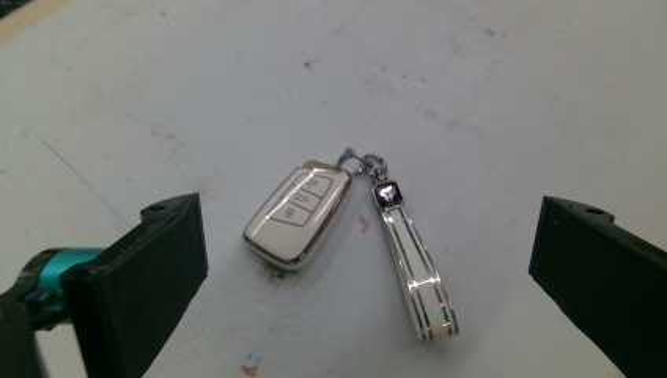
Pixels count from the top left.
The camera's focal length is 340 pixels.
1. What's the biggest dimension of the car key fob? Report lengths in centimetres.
6.8
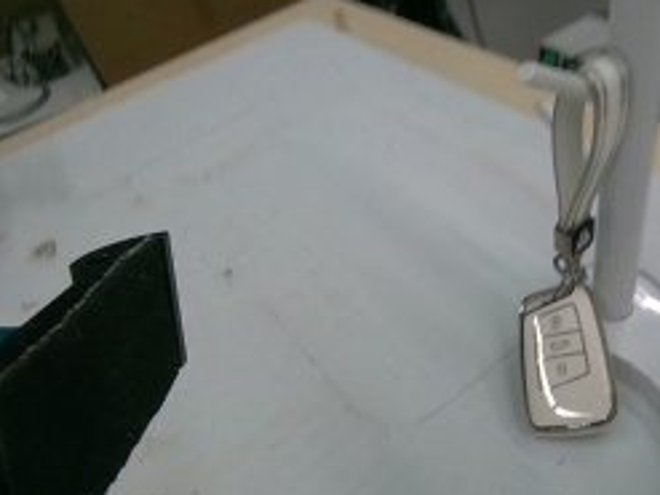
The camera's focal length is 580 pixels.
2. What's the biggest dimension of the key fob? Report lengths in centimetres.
6.4
